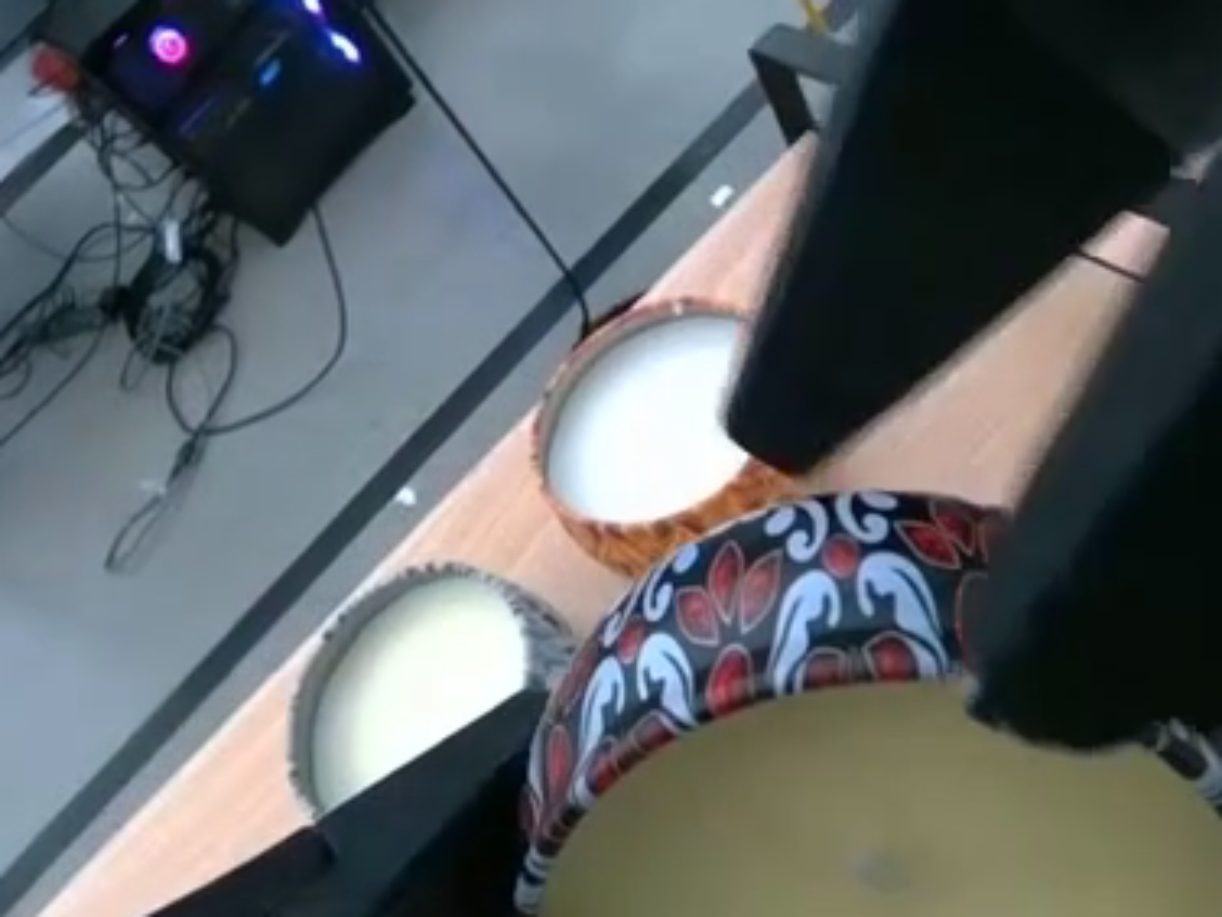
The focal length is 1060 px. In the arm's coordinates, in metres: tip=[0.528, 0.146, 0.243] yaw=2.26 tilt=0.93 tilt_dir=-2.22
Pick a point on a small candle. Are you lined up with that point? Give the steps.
Small candle: pixel (895, 915)
Going straight down, the gripper lands at: (859, 724)
Gap right in the image: about 0.004 m
Gap up in the image: about -0.020 m
Image right, in the arm's axes = (cos(yaw), sin(yaw)) = (cos(2.26), sin(2.26)) = (-0.636, 0.772)
Image up, in the arm's axes = (-sin(yaw), cos(yaw)) = (-0.772, -0.636)
Move = gap right * image right + gap up * image up = 0.004 * (-0.636, 0.772) + (-0.020) * (-0.772, -0.636) = (0.013, 0.016) m
Target = tip + move = (0.528, 0.146) + (0.013, 0.016) = (0.541, 0.162) m
Length of the move = sqrt(0.013^2 + 0.016^2) = 0.021 m
Lined up (within 0.02 m)? 0.021 >= 0.02, so no
